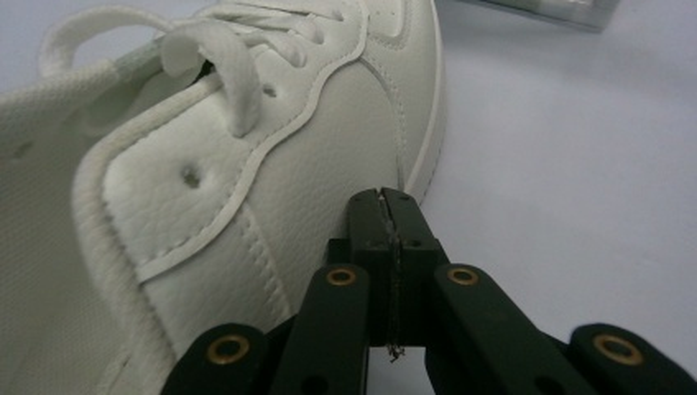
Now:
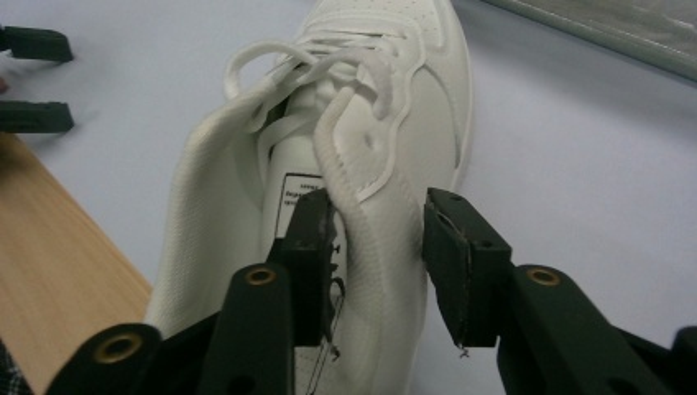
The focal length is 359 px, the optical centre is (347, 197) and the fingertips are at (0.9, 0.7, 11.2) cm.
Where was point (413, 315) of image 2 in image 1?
[132, 266]
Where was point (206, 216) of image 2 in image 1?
out of view
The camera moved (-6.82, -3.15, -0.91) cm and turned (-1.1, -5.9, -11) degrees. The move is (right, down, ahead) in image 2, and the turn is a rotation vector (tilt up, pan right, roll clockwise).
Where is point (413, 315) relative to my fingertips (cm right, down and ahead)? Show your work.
In image 1: (132, 266)
Lens distortion: small
Without the rotation = (132, 266) rotated by (1.1, 5.9, 11) degrees = (172, 219)
Parallax in x = 172 − 413 = -241 px
Pixels from centre = 172 − 347 = -175 px
Depth = (focal length × move right − pixels from centre × move ahead) / parallax = (359 × (-6.82) − (-175) × (-0.91)) / (-241) = (-2448.38 − 159.25) / (-241) = -2607.63 / (-241) = 10.8 cm
Right of the camera = (x − centre x) × depth / focal length = (413 − 347) × 10.8 / 359 = 2.0 cm
Down from the camera = (y − centre y) × depth / focal length = (315 − 197) × 10.8 / 359 = 3.5 cm
From the fingertips = (right, down, depth) − fingertips = (2.0, 3.5, 10.8) − (0.9, 0.7, 11.2) = (1.1, 2.8, -0.4) cm
Is that point where the fingertips would close? no
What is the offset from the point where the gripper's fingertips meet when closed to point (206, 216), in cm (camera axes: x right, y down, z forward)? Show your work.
In image 1: out of view, so can't triangulate
Estimated depth ≈ 12.1 cm
Right of the camera = (x − centre x) × depth / focal length = (206 − 347) × 12.1 / 359 = -4.8 cm
Down from the camera = (y − centre y) × depth / focal length = (216 − 197) × 12.1 / 359 = 0.6 cm
From the fingertips = (right, down, depth) − fingertips = (-4.8, 0.6, 12.1) − (0.9, 0.7, 11.2) = (-5.7, -0.1, 0.9) cm
Is that point where the fingertips would close? no
